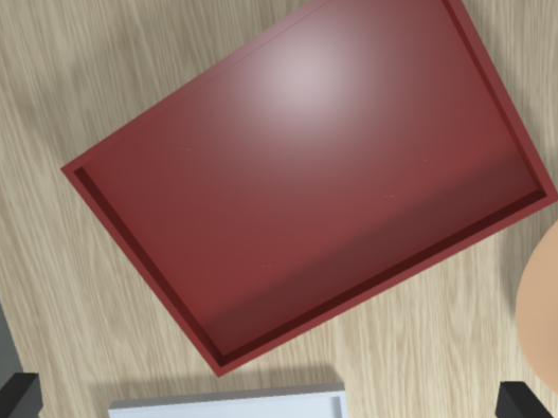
**what depth is the tray @ [317, 164] at
(Unit: cm)**
40.8 centimetres

**What distance is point [223, 256] from the camera at? (Unit: cm)**
43.4 centimetres

**How far is the tray @ [317, 164] away from point [30, 35]? (Unit: cm)**
22.2 centimetres

**distance camera point [115, 120]
(Unit: cm)**
40.7 centimetres

**Tell me the distance between the camera and point [60, 224]. (Unit: cm)**
43.5 centimetres

**quick q: point [126, 137] under 52 centimetres from the cam? Answer yes or no.**
yes

**Is it more than 20 centimetres from the camera to point [92, 158]? Answer yes or no.**
yes

**How long would a straight line from point [35, 298] to point [60, 224] be? (Unit: cm)**
7.2 centimetres

